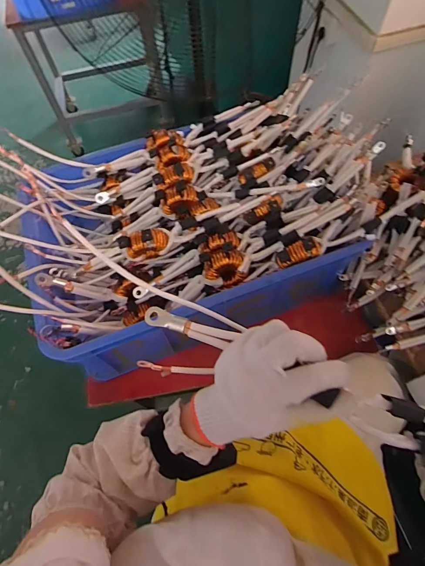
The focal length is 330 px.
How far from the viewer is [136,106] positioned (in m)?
2.049

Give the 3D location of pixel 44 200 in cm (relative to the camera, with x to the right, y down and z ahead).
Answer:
(-35.0, -17.2, 69.5)

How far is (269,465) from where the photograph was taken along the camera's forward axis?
0.493 meters

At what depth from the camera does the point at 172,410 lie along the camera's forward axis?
0.345 m

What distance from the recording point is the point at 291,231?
0.582 metres

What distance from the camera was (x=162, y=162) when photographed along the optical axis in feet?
2.264

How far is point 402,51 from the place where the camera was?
3.626ft

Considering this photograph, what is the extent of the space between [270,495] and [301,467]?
62 millimetres

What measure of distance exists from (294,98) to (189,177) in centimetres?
31.4

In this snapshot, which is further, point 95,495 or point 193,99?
point 193,99

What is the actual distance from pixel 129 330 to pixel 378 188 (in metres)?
0.464

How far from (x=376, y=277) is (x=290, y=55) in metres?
1.353

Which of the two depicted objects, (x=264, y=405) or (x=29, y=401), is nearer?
(x=264, y=405)

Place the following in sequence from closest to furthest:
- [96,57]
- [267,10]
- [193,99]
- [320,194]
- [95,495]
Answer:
[95,495] < [320,194] < [193,99] < [267,10] < [96,57]

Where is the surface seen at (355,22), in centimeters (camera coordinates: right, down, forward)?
(49.5, -90.3, 115.5)

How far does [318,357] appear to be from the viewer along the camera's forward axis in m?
0.272

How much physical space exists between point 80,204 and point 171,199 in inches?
9.51

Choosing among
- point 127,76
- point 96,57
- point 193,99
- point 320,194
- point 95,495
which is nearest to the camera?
point 95,495

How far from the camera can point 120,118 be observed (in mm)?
2057

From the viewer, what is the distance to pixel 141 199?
688mm

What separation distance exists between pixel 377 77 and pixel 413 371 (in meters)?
1.070

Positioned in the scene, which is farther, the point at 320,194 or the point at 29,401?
the point at 29,401

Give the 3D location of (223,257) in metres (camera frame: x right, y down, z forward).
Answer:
(0.019, -0.044, 0.583)
